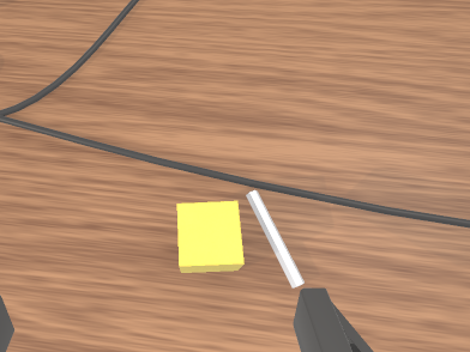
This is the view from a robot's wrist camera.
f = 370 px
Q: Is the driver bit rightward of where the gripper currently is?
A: Yep.
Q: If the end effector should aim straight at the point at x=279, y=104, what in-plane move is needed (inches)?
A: Right: 3.0 inches, then up: 0.2 inches.
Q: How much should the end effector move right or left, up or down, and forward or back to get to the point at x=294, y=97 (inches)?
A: Right: 3.3 inches, then up: 0.4 inches, then forward: 6.0 inches.
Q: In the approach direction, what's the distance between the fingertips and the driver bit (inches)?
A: 2.9 inches.
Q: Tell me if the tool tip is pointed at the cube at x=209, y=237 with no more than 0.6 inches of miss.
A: Nope.
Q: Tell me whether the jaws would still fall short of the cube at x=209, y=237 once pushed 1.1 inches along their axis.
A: Yep.
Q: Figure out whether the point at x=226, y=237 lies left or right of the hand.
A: Right.
